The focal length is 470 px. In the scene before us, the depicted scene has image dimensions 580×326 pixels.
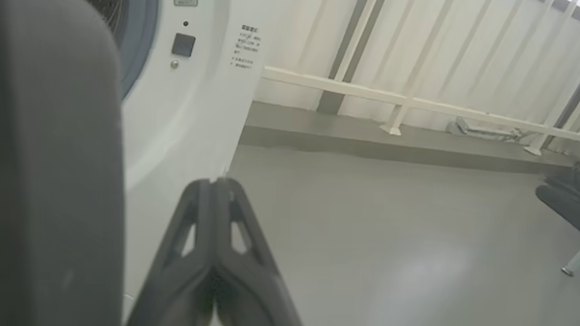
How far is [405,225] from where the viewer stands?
1394 millimetres

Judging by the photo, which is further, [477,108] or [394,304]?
[477,108]

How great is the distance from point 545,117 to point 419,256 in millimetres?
1397

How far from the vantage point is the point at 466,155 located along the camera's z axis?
2003 mm

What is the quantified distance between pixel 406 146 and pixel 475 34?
1.578 feet

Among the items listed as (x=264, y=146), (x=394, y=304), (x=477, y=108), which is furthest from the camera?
(x=477, y=108)

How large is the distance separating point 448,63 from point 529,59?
441 millimetres

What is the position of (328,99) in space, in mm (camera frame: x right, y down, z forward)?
(146, -247, 1878)

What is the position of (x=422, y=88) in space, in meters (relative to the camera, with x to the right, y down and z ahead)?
(0.482, -0.277, 1.826)

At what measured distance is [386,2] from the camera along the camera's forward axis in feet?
5.296

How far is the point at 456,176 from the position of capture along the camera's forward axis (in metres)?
1.914

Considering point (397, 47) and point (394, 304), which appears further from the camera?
point (397, 47)

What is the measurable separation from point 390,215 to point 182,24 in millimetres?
1076

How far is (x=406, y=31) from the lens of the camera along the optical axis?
167.7cm

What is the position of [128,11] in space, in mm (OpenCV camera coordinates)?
(-152, -141, 419)

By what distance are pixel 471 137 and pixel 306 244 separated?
1.299 metres

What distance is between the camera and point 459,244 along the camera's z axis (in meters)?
1.398

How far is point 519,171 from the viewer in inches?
89.23

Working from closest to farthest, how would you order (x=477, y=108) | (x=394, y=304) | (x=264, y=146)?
(x=394, y=304) → (x=264, y=146) → (x=477, y=108)

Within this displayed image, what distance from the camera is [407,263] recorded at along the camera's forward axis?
1.206m

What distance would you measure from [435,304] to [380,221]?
0.315 metres

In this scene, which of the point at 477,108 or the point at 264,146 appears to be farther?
the point at 477,108

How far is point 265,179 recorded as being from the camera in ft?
4.414
